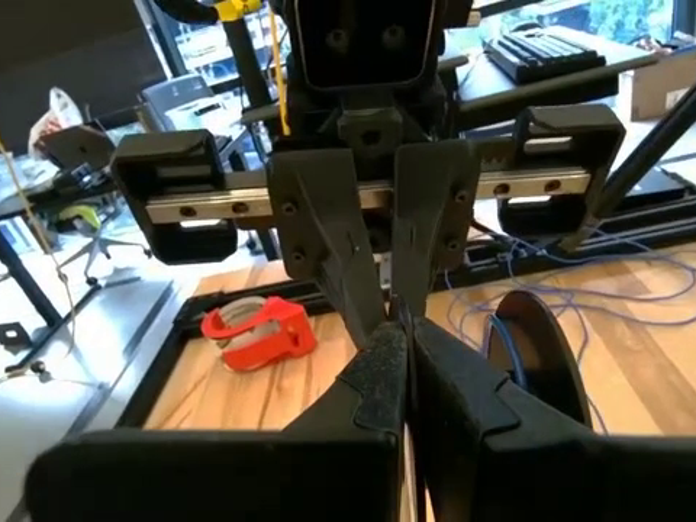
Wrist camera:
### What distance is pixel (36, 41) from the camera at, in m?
approximately 2.980 metres

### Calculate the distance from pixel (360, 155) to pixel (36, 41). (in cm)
approximately 368.5 centimetres

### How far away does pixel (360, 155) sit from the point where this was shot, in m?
approximately 0.179 metres

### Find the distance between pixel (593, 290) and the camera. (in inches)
approximately 20.4 inches

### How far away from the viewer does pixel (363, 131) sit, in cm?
approximately 17.3 centimetres

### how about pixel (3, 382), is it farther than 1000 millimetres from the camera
yes

